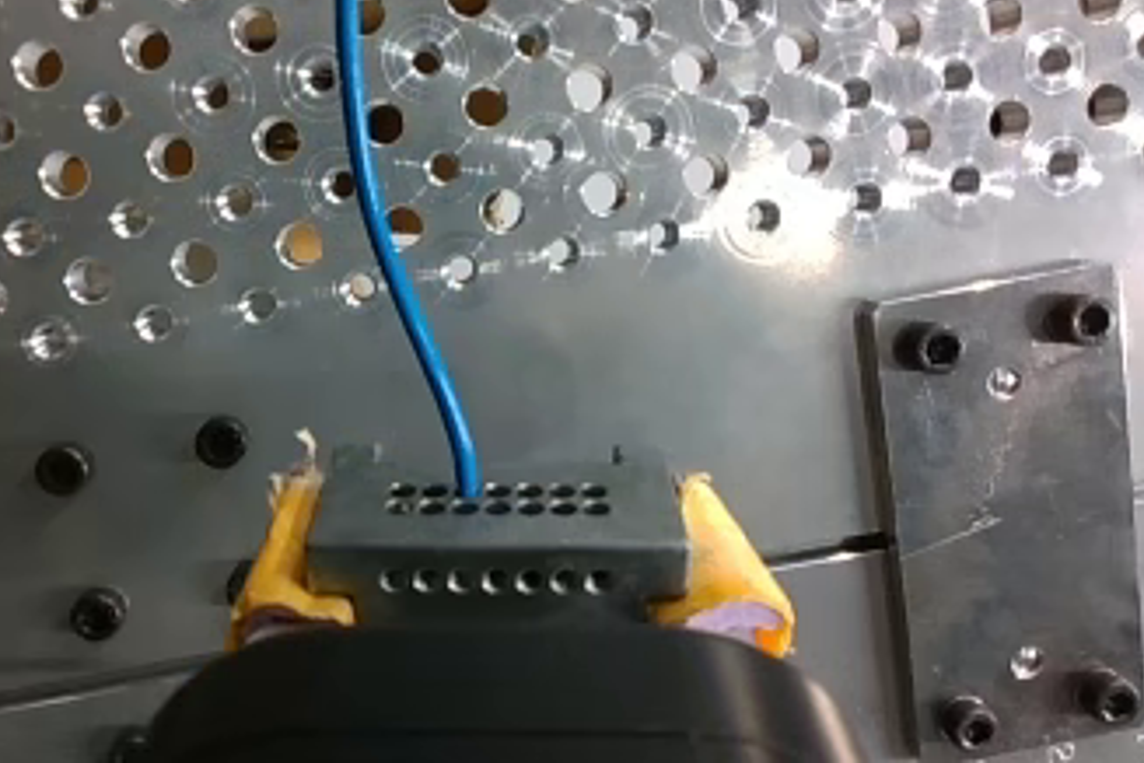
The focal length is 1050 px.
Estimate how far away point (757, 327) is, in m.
0.210
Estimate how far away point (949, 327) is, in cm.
20.3
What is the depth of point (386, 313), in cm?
20.5
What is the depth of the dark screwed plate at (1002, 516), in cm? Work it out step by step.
Real span ≈ 5.0 cm
Edge pixels: (884, 527), (1131, 499)
Apparent span = √((1131 − 884)² + (527 − 499)²) = 249 px
Depth = focal length × real span ÷ apparent span = 1050 × 5.0 ÷ 249 = 21.1 cm
